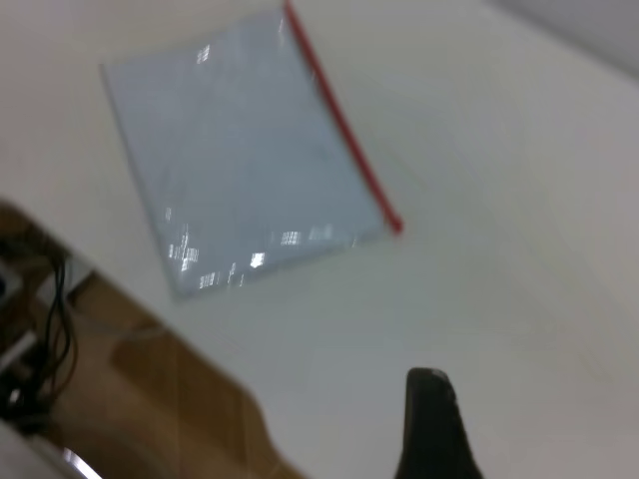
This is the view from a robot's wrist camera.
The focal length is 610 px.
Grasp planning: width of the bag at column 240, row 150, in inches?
9 in
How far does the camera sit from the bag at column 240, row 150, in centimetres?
66 cm
